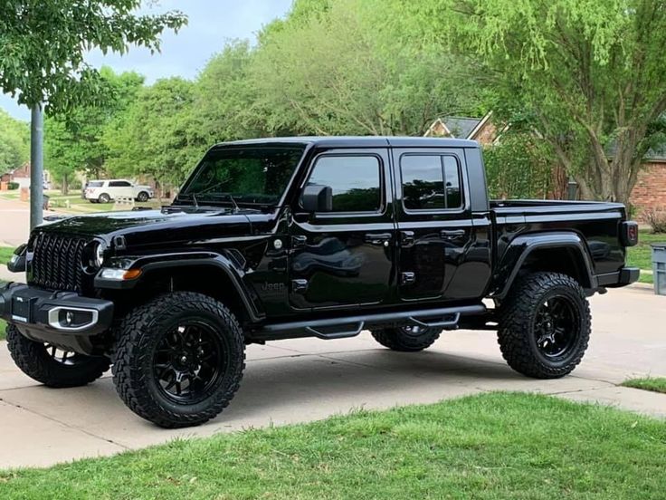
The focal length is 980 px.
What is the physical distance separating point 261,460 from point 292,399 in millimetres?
2158

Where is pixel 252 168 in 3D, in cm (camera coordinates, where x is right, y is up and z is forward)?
(-67, 67, 802)

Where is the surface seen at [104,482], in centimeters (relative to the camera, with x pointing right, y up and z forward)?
(-123, -125, 525)

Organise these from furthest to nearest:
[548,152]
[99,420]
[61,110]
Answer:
[548,152], [61,110], [99,420]

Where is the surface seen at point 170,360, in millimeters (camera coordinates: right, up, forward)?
(-1149, -784, 6906)

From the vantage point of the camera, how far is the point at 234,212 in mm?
7473

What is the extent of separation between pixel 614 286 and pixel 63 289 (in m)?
5.27

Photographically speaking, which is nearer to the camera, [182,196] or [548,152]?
[182,196]

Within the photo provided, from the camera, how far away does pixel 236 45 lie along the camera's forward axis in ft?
180

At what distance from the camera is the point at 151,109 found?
60969 mm

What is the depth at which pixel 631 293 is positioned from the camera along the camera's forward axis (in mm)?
17000

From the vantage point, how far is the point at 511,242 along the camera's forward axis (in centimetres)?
860

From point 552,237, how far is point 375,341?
2.92 metres

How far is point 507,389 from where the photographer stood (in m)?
8.27

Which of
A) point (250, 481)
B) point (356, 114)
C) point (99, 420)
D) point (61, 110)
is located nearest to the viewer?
point (250, 481)

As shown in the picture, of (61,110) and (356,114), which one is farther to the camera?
(356,114)

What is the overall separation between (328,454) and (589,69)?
22234mm

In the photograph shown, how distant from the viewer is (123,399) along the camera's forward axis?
6.74 m

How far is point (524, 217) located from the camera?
8.66 metres

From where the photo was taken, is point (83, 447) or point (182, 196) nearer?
point (83, 447)

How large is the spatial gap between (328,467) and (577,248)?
4.21 meters

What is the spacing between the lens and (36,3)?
33.6 feet

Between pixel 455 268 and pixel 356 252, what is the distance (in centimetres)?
103
